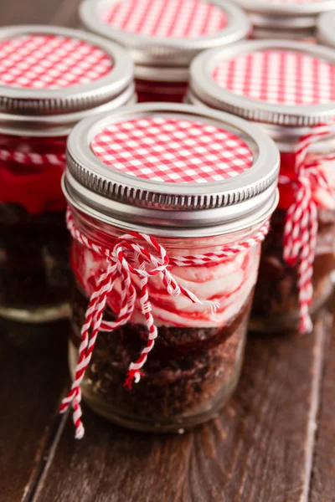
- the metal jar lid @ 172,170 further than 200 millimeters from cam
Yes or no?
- yes
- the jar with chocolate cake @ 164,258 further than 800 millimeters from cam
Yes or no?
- no
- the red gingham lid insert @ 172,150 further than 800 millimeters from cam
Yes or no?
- no
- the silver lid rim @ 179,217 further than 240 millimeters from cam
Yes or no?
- yes
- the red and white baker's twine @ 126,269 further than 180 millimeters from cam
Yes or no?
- yes
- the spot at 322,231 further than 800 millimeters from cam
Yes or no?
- no
